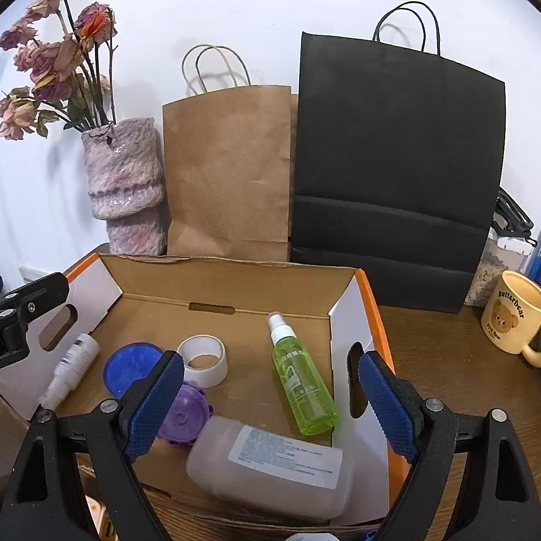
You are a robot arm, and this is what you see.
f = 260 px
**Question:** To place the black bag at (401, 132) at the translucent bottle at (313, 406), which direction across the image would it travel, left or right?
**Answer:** Left.

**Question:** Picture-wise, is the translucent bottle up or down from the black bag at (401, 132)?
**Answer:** Down.

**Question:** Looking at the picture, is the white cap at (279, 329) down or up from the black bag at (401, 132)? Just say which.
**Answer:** Down.

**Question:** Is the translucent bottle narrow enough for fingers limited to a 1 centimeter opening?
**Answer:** No.

